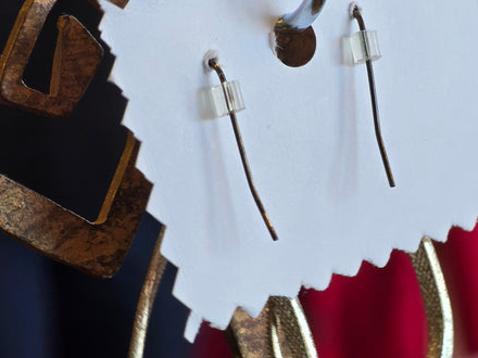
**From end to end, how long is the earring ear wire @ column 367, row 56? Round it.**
approx. 0.02 metres

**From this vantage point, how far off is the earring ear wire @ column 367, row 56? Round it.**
approx. 0.16 metres

